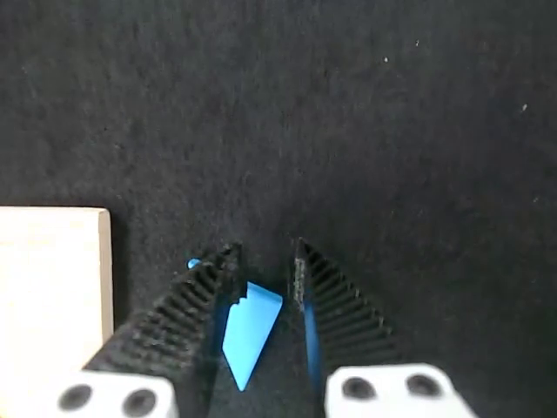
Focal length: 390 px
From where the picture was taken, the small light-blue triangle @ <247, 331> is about 13.3cm away.
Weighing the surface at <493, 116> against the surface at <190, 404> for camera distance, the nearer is the surface at <190, 404>.
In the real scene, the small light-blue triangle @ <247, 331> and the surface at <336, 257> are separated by 3.9cm, point to point.
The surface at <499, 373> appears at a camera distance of 13.9cm.
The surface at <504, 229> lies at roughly 13.5cm from the camera.
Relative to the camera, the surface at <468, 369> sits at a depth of 14.0cm.
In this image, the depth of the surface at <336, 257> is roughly 13.8cm.
